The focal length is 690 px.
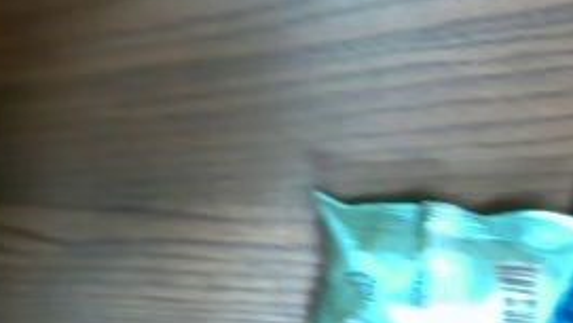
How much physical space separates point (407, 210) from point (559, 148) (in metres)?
0.05

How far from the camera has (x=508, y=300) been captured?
0.21m

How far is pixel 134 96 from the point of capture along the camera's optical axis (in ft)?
0.70

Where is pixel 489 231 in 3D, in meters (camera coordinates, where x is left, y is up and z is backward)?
(-0.062, -0.022, -0.221)

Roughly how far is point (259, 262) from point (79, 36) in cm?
9.6

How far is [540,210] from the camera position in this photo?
239 mm

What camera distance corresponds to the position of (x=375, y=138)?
0.23 metres

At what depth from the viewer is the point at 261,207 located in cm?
23.0

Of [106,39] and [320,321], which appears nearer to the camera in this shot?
[106,39]

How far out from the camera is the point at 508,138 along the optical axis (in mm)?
229

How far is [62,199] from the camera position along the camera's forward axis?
0.22 metres

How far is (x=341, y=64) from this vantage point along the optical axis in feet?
0.71

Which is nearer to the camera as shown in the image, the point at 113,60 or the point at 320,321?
the point at 113,60

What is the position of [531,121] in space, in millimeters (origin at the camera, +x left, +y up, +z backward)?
(-77, 12, -228)

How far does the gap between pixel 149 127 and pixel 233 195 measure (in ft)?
0.12

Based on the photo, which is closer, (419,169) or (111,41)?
(111,41)

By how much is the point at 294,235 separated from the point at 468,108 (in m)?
0.07

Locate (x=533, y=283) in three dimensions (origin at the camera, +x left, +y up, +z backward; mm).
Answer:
(-73, -37, -212)

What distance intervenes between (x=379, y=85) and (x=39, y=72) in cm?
10.6

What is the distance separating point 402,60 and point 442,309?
76 millimetres

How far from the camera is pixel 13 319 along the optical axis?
9.32 inches
